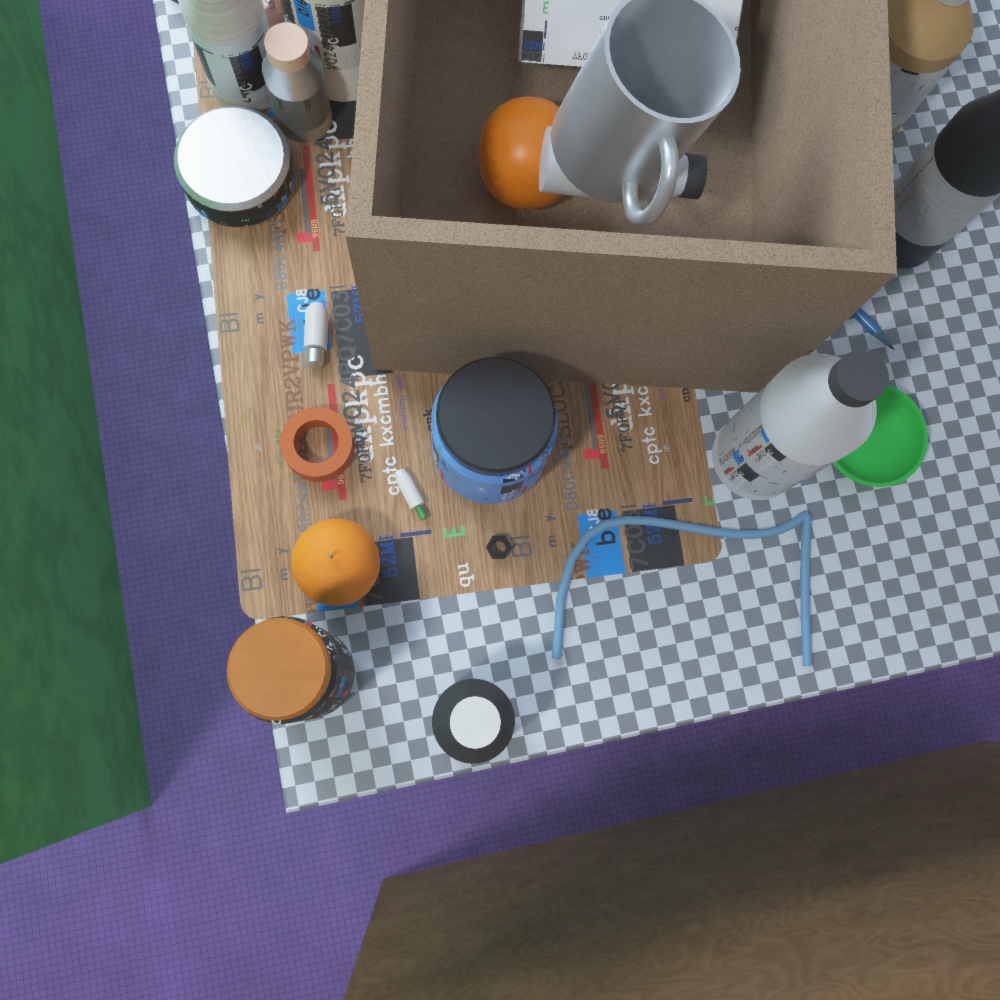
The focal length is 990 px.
Input: Length of the straight line joining the bottle located at (800, 423) and the can located at (235, 166) in inches?
Output: Around 17.6 inches.
Input: Can you tell how far the jar located at (493, 429) is from the camera in inches?
Output: Around 25.1 inches.
Input: how far past the bottle located at (800, 423) is the can located at (235, 166), depth-wise
In inches, please.
Output: Around 5.3 inches.
Input: camera to the spot at (241, 813) distance pls
In inches, please.
Output: Around 54.3 inches.
Input: what depth is the spot at (143, 228) at
In inches, please.
Output: Around 60.5 inches.
